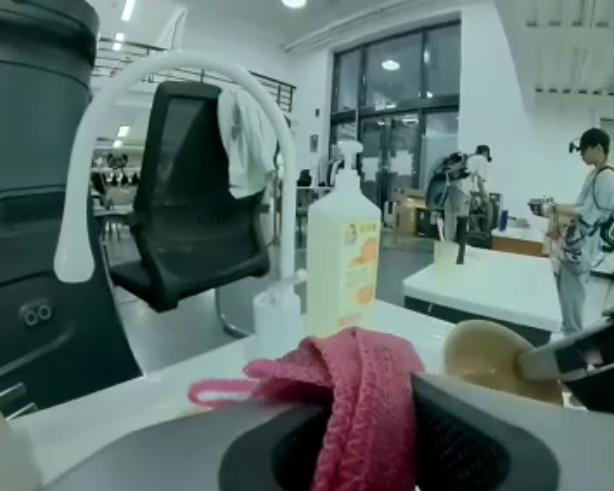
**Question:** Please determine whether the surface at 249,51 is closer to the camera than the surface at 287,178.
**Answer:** no

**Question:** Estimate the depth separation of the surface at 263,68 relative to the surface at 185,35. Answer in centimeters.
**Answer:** It's 129 cm farther away.

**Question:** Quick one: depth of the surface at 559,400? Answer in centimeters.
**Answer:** Roughly 13 cm.

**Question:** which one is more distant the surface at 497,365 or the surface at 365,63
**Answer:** The farther one is the surface at 365,63.

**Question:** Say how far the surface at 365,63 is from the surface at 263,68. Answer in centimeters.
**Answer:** ~243 cm

